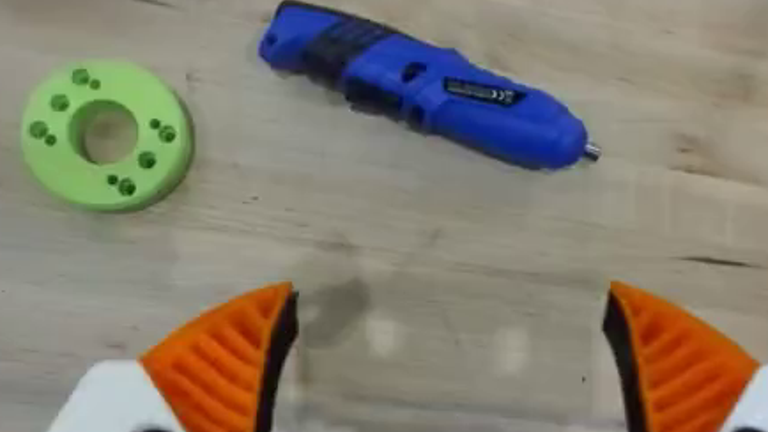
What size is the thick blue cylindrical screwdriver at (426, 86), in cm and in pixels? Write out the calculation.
Actual span ~ 22.0 cm
Opposite edges: (265, 28), (598, 149)
Apparent span = sqrt((598 - 265)**2 + (149 - 28)**2) = 354 px
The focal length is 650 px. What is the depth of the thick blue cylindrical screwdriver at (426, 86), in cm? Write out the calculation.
Distance from the camera = focal length * actual span / apparent span = 650 * 22.0 / 354 = 40.4 cm
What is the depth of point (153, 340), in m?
0.381
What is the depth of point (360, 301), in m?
0.401
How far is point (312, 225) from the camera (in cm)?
40.0
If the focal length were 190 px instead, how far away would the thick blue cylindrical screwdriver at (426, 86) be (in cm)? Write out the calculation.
Distance from the camera = focal length * actual span / apparent span = 190 * 22.0 / 354 = 11.8 cm
